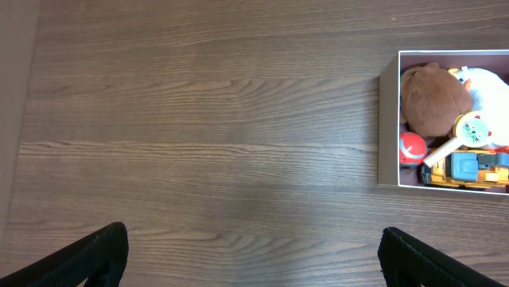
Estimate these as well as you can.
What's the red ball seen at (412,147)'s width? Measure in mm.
I'd say 37 mm.
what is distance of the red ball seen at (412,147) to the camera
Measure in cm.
It's about 37.3 cm away.
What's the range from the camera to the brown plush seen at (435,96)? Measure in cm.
Close to 35.7 cm.
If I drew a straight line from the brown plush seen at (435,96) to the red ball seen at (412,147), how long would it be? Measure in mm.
approx 75 mm
